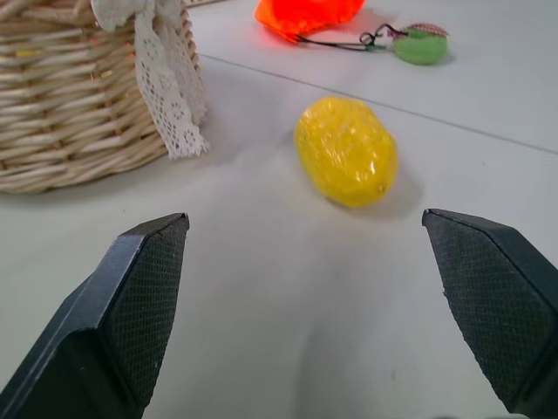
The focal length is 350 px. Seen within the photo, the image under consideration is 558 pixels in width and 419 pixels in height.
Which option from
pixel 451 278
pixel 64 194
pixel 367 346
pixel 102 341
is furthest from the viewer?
pixel 64 194

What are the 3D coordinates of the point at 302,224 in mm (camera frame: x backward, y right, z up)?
(-194, 15, -9)

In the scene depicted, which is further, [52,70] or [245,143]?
[245,143]

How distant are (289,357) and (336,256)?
0.058 metres

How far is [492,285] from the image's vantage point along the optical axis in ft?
0.235

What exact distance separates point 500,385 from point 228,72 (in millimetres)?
346

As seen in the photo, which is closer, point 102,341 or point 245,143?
point 102,341

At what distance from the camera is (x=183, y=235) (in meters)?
0.099

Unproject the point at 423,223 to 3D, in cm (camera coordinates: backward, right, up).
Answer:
(-10.6, 4.6, -0.4)

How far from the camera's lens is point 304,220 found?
0.645ft

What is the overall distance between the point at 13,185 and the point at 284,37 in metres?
0.331

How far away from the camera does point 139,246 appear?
0.071 meters

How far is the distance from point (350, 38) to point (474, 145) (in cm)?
23.9

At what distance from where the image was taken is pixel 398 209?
0.651 ft

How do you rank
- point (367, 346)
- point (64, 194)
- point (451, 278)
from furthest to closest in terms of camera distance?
point (64, 194) → point (367, 346) → point (451, 278)

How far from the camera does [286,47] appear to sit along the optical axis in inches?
15.80

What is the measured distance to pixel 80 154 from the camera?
196 mm

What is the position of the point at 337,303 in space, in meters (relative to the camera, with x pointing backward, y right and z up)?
(-0.155, 0.028, -0.043)

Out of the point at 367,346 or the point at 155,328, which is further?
the point at 367,346

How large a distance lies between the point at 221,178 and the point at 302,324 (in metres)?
0.114

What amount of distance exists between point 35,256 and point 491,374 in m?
0.205

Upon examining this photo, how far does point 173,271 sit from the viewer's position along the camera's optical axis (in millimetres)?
89

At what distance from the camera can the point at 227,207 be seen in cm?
20.5
